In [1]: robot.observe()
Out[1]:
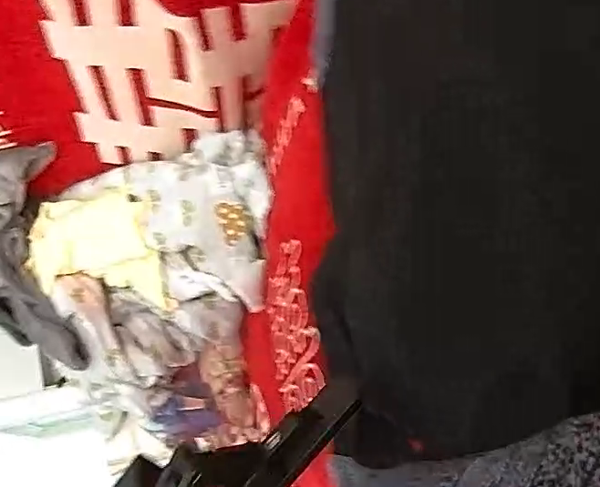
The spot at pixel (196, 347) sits 92.0 centimetres from the camera.
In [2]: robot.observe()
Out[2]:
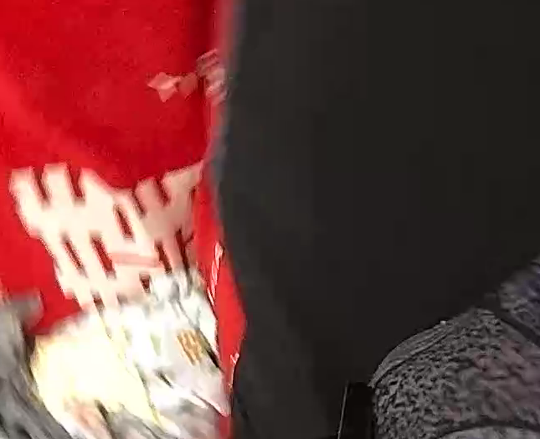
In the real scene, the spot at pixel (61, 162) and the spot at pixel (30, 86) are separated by 14.7 centimetres, point to point.
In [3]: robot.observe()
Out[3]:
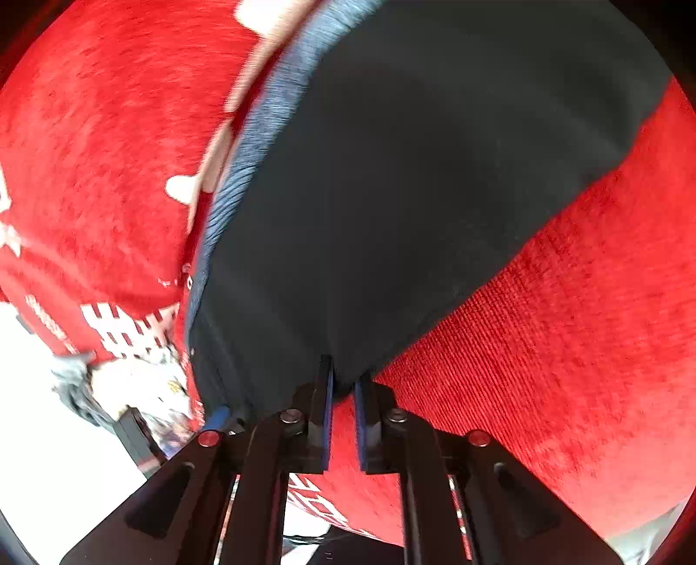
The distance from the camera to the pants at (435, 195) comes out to 8.9 centimetres.
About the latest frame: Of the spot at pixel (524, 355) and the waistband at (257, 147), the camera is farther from the waistband at (257, 147).
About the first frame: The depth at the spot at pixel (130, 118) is 74.4 centimetres.
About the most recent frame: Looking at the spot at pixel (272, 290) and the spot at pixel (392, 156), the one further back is the spot at pixel (272, 290).
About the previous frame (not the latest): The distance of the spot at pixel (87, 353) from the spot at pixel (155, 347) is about 18.9 centimetres.
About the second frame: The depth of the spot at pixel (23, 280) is 88.8 centimetres.
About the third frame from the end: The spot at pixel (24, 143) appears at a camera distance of 81.0 centimetres.
